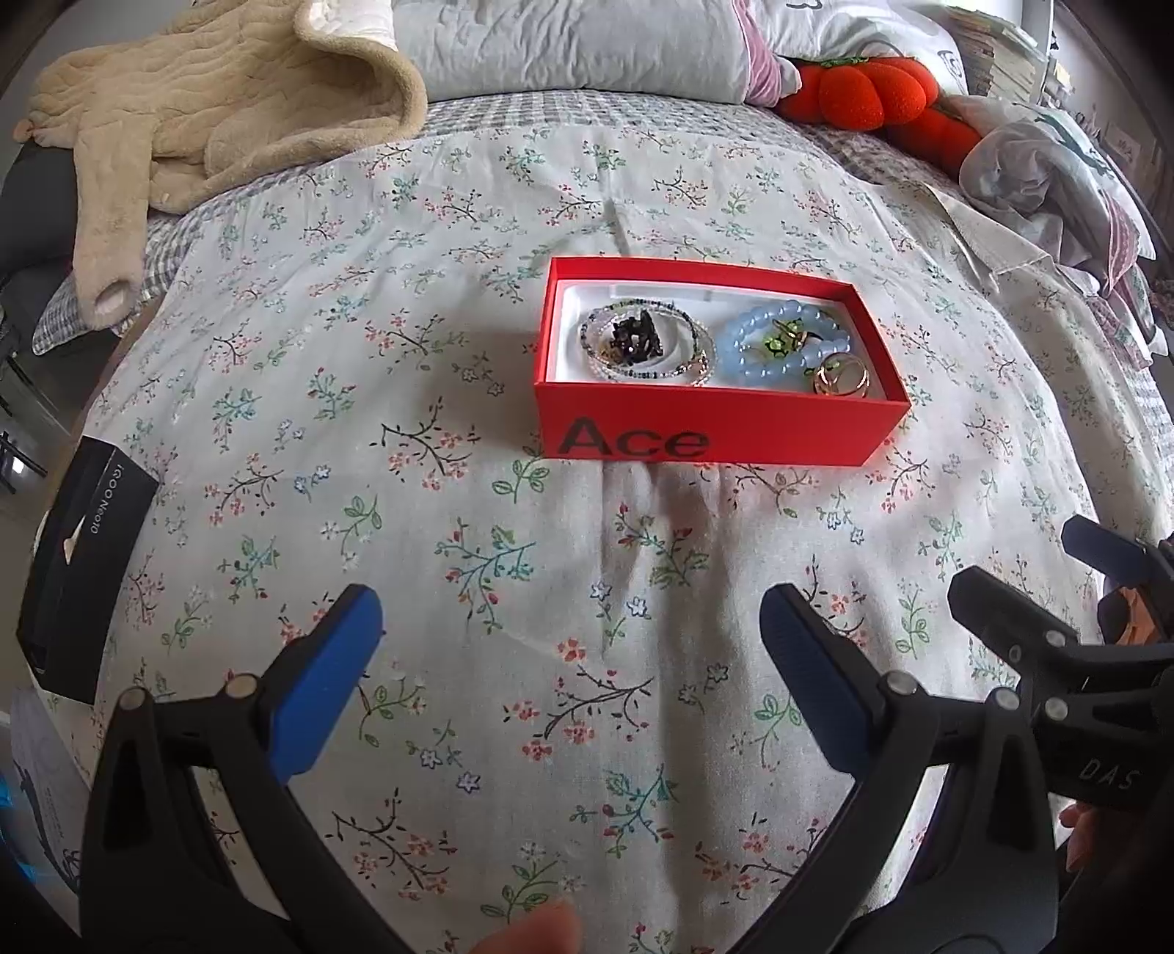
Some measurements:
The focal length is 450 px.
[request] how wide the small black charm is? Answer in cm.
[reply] 2.2 cm
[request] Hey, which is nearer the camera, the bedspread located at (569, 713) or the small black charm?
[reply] the bedspread
